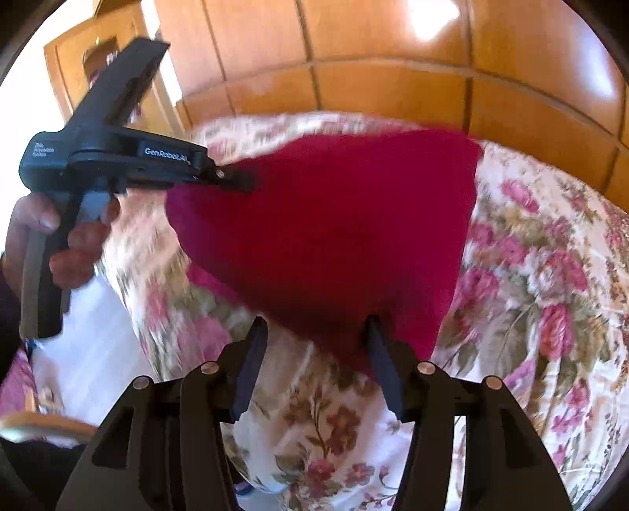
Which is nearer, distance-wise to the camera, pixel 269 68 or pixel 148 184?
pixel 148 184

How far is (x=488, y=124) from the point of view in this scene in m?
0.348

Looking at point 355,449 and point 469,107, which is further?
point 469,107

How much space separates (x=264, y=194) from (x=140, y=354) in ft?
3.895

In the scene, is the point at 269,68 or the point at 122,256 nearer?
the point at 122,256

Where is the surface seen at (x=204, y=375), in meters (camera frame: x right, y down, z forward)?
(-0.037, 0.037, 0.069)

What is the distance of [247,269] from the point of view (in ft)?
0.518

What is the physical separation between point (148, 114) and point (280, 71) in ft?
5.560

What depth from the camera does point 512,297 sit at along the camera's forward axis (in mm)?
140

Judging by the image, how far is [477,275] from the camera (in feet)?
0.524

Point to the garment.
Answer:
(334,228)

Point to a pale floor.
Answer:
(98, 346)

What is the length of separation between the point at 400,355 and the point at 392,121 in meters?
0.469

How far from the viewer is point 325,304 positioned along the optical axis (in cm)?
13.7

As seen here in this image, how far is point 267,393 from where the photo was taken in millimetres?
137

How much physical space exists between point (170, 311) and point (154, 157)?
0.149m

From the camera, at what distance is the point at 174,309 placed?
19.7cm

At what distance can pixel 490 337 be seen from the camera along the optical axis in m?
0.126

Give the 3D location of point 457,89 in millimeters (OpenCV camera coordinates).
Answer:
(300, -363, 337)
